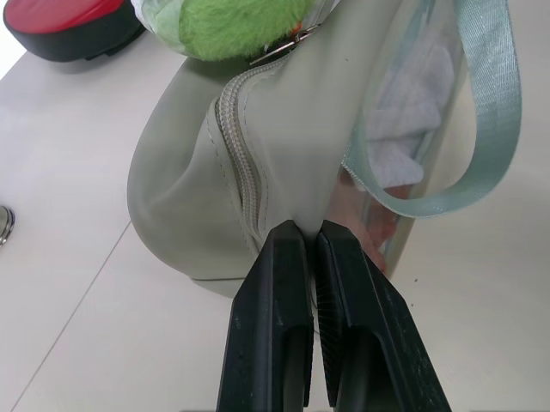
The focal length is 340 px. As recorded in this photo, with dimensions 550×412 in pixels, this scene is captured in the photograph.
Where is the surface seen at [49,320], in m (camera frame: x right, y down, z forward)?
(-0.188, 0.095, 0.282)

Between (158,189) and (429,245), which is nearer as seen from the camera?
(158,189)

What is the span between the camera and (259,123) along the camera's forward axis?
9.6 cm

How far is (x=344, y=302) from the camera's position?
0.211 ft

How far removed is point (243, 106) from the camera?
0.099 metres

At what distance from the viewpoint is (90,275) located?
0.952 ft

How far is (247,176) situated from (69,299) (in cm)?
26.1

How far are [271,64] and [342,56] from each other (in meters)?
0.023

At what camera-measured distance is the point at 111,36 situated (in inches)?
15.62

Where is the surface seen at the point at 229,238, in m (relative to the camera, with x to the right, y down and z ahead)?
(-0.017, 0.012, 0.127)

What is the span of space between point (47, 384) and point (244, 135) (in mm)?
274

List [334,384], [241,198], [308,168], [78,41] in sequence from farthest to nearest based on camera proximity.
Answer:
[78,41] → [241,198] → [308,168] → [334,384]

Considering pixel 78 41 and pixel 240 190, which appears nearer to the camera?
pixel 240 190

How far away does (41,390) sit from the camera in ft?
0.837

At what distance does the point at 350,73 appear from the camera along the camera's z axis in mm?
96

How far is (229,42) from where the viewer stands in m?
0.103

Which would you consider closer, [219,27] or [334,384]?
[334,384]

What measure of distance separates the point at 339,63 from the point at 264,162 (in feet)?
0.115

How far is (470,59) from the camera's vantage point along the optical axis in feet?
0.611

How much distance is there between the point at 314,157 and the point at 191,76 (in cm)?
6.2

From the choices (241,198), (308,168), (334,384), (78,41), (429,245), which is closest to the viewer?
(334,384)

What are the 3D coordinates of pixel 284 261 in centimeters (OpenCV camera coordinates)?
(0.2, 1.1, 7.1)

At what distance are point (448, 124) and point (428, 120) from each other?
3.9 cm
